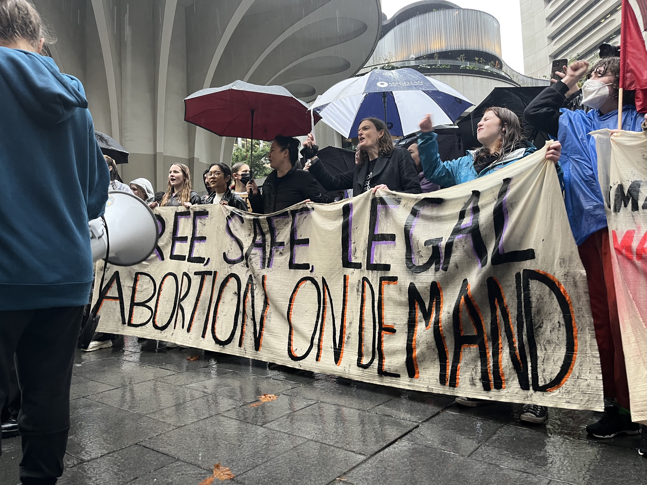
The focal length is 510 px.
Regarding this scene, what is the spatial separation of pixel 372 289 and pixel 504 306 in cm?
98

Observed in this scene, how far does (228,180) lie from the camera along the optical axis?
231 inches

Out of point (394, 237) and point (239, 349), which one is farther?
point (239, 349)

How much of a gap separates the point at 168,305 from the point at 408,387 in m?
2.75

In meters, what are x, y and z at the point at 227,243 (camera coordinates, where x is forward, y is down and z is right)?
(4.88, 0.01, -0.92)

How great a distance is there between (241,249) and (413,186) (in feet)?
5.66

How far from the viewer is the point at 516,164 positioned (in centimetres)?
325

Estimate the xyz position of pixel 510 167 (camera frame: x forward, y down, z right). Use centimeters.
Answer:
(327, -49, 120)

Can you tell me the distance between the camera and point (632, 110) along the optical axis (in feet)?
9.77

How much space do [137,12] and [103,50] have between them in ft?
5.58

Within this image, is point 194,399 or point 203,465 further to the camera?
point 194,399

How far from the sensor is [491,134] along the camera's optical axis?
11.8 ft

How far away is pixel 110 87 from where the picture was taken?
15.0 meters

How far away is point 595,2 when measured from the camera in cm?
6106

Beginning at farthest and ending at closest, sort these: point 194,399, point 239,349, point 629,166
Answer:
point 239,349 > point 194,399 > point 629,166

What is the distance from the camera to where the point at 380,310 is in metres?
3.67

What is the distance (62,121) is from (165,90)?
601 inches

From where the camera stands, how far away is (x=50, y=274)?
1694 mm

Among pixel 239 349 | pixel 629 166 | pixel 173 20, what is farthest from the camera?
pixel 173 20

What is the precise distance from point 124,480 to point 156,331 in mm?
2925

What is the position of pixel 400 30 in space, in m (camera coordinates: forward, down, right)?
(38.66, -16.15, 5.88)

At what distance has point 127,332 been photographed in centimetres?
529

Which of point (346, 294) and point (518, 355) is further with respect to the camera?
point (346, 294)
